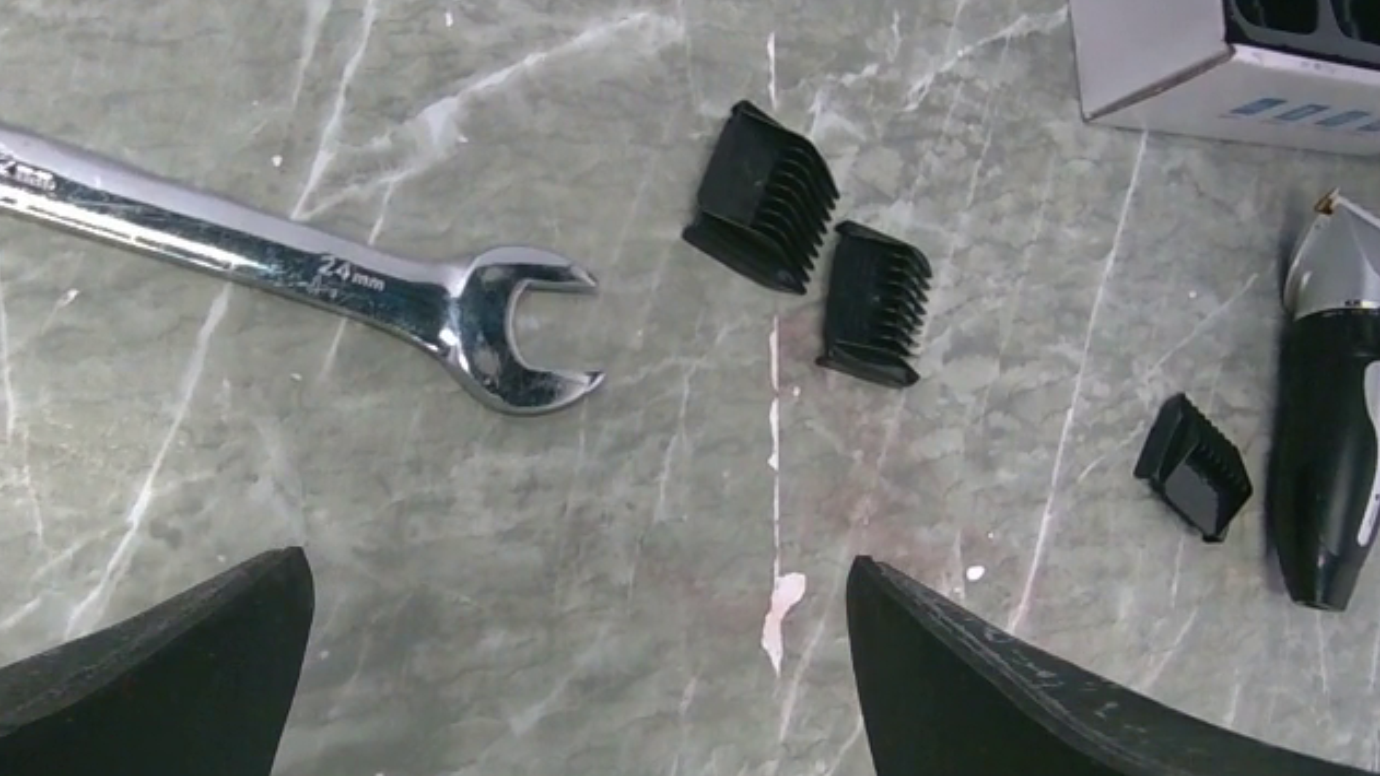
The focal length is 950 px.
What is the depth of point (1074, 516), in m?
0.360
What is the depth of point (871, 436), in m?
0.322
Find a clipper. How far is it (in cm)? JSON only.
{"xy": [1341, 427], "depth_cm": 37.9}
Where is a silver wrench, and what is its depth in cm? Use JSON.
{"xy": [193, 230], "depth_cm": 23.5}
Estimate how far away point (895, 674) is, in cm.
12.4
